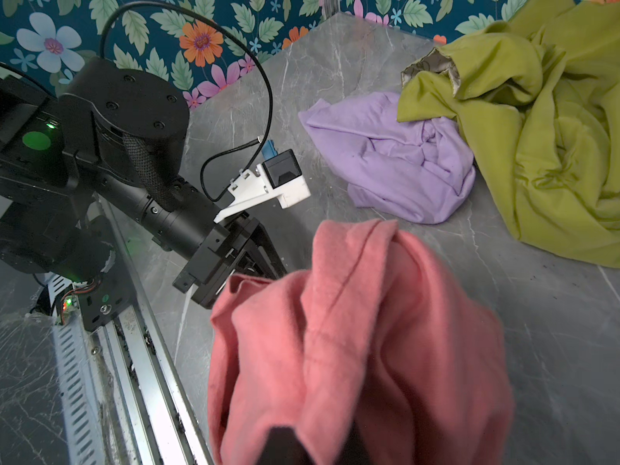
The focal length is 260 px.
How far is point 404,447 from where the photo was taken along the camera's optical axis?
0.069 m

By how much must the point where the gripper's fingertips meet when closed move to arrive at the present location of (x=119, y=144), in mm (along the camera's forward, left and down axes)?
(83, 132, -106)

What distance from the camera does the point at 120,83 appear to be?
0.593 feet

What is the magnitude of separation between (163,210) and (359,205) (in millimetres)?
247

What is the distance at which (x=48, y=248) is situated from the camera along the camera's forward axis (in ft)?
1.025

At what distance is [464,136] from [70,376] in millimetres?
582

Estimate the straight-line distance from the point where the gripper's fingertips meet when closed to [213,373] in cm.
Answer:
4.1

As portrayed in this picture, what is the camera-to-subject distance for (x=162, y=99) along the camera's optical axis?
191mm

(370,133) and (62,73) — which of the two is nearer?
(370,133)

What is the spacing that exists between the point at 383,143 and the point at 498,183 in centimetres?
15.8

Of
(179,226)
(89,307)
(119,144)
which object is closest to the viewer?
(119,144)

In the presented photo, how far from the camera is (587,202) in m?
0.242

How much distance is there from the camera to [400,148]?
364mm

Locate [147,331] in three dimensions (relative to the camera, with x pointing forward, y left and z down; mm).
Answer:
(363, 225, 128)

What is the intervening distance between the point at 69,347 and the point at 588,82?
72.2 cm

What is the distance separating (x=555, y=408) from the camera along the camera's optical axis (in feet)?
0.778

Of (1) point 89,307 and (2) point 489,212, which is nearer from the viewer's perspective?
(2) point 489,212

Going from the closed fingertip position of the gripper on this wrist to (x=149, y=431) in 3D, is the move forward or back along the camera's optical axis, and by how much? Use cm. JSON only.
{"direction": "back", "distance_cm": 3.0}

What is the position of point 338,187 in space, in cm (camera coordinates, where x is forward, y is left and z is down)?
(40.6, -4.5, -6.7)

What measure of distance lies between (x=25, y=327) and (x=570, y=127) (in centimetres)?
73.4

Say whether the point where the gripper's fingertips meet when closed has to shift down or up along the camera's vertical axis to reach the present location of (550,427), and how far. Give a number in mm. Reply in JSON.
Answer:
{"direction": "down", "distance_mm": 112}

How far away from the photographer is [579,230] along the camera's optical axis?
24.9 centimetres

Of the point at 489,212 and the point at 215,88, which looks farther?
the point at 215,88

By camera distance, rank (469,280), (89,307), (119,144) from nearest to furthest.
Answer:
(119,144) < (469,280) < (89,307)

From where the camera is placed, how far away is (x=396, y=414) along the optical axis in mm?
74

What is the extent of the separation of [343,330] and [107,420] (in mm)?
384

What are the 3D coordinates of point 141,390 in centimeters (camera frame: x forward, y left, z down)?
(32.1, 20.6, 18.1)
